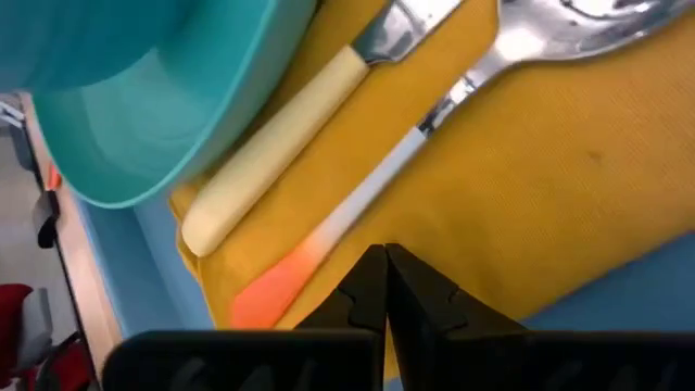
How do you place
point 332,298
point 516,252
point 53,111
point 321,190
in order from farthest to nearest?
point 53,111 > point 321,190 > point 516,252 > point 332,298

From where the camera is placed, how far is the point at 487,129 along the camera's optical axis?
9.3cm

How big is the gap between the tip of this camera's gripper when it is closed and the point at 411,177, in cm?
2.6

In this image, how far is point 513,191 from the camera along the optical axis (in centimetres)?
9.0

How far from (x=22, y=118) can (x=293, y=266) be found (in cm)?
37.5

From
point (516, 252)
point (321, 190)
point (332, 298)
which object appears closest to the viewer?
point (332, 298)

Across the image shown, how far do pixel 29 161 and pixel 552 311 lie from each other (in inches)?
17.16

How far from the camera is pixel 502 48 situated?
0.09 meters

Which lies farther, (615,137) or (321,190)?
(321,190)

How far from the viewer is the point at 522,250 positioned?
0.09m

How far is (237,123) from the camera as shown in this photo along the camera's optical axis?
0.12 meters

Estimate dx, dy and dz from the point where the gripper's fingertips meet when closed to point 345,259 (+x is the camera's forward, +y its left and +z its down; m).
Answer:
(0.007, 0.011, 0.002)

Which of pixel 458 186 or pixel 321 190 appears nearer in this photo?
pixel 458 186

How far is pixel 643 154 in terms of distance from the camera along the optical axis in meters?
0.07

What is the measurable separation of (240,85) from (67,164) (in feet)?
0.37

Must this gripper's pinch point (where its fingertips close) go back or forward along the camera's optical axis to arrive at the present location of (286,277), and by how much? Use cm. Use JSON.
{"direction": "forward", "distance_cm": 2.2}

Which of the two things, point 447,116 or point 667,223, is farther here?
point 447,116

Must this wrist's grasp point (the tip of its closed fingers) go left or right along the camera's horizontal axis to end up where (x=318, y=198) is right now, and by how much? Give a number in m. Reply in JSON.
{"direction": "left", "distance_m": 0.021}

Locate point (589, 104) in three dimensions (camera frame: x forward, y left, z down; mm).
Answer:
(80, -55, -21)

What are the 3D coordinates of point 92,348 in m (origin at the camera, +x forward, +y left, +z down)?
(0.259, 0.191, 0.112)

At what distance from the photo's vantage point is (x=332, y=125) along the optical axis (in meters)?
0.12

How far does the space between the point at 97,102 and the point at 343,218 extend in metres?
0.15

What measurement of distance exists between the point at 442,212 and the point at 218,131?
7.6 centimetres

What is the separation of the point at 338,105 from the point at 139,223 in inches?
6.71

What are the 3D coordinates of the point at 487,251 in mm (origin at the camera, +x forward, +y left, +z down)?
(93, -37, 14)

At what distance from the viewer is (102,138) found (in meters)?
0.17

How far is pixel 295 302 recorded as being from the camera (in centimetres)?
13.2
